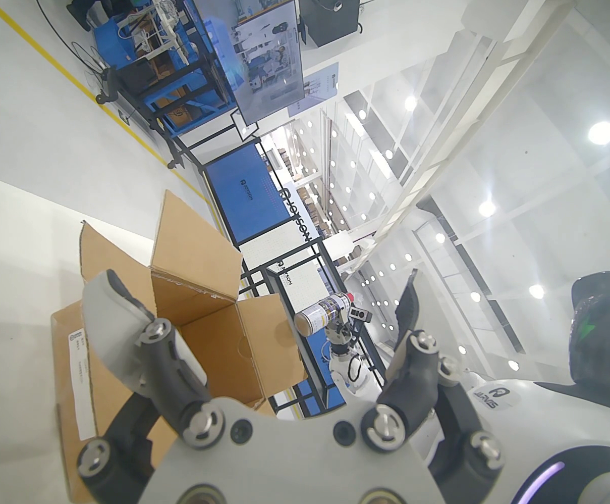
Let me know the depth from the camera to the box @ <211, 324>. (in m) Roughly 0.56 meters.
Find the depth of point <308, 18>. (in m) Roughly 2.91 meters.
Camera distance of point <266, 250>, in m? Roughly 3.58 meters.
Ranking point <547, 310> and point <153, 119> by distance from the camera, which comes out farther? Point <547, 310>.
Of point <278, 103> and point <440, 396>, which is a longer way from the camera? Point <278, 103>.
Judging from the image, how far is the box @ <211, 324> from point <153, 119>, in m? Roughly 2.76 meters.
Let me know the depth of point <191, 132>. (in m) Roughly 3.15 meters.
